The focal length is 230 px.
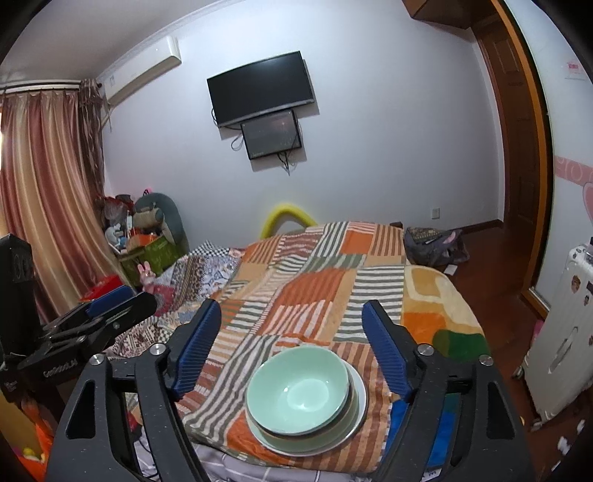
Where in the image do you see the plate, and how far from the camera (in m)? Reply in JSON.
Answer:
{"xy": [358, 400], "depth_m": 0.268}

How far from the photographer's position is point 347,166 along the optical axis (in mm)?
1587

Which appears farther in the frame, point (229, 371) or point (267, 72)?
point (267, 72)

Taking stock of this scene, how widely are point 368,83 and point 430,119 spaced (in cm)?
56.0

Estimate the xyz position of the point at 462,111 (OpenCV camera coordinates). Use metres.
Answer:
(1.458, -1.146, 1.259)

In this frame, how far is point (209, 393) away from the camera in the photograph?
1.237 feet

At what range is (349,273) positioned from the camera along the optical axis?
60.1 cm

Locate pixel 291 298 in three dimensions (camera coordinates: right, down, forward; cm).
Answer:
(0.3, 13.6, 59.7)

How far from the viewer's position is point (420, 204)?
1645mm

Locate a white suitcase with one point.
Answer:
(560,334)

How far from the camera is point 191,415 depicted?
320 millimetres

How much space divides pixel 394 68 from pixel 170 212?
2.160 m

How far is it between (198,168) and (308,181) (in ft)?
2.924

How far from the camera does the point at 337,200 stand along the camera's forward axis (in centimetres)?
170.0

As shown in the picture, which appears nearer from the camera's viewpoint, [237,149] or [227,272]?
[227,272]

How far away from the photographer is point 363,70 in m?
1.266

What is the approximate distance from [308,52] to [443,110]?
1.155m

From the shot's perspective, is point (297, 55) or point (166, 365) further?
point (297, 55)

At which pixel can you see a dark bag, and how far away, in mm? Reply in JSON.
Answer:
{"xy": [434, 241], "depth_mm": 1377}

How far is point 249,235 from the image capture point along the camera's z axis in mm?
1878

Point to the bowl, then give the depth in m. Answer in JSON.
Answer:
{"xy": [298, 389], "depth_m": 0.300}
